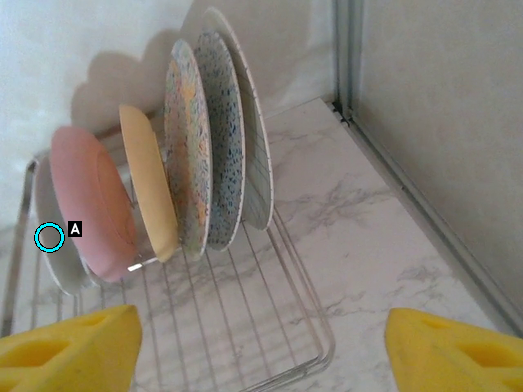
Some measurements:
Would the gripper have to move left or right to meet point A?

left

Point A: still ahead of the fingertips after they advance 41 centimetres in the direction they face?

no

